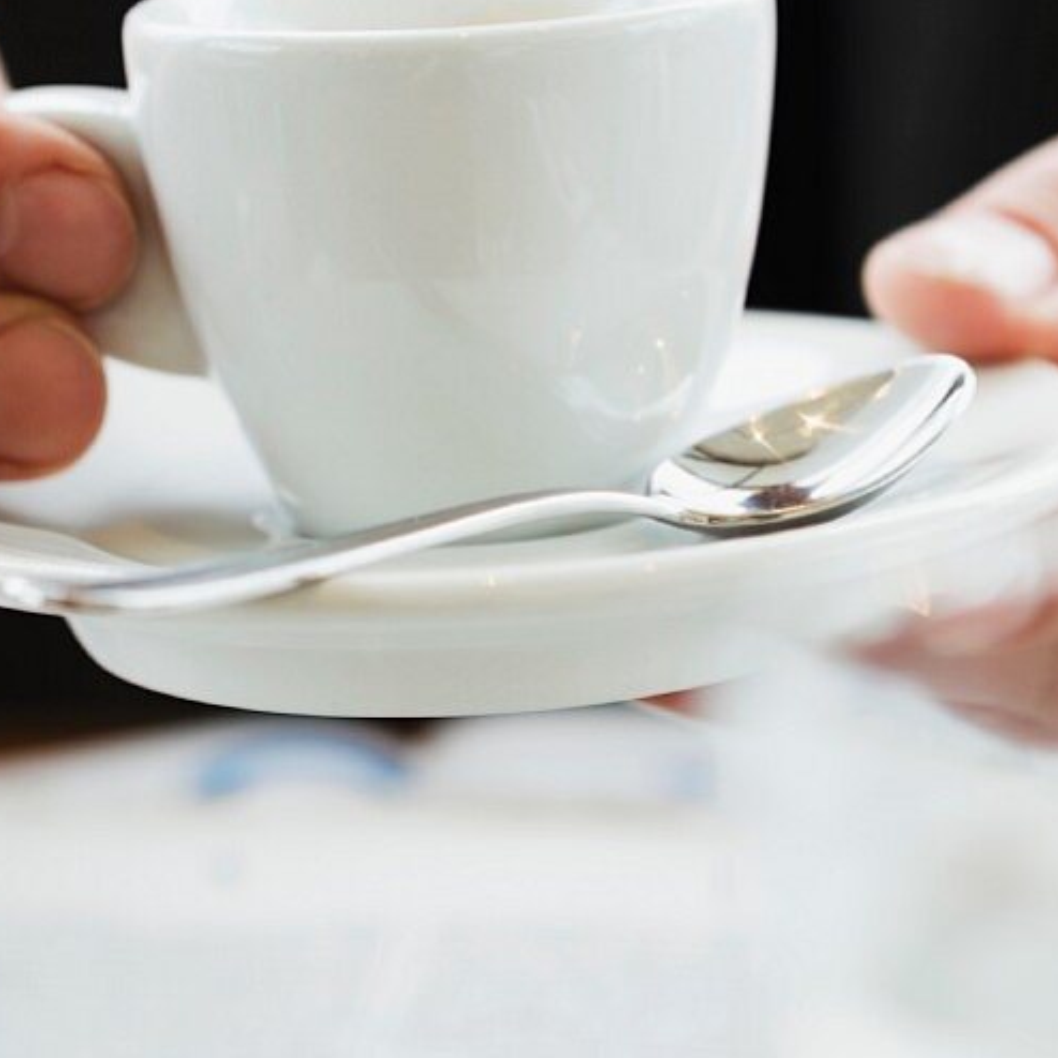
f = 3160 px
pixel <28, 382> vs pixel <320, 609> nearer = pixel <320, 609>
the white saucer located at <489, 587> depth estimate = 27.0 cm
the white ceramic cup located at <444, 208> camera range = 30.4 cm
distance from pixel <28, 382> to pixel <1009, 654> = 10.2 cm
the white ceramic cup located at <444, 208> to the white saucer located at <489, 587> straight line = 4.8 cm
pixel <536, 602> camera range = 26.8 cm
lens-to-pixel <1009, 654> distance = 29.5 cm
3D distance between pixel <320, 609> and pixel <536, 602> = 1.9 cm
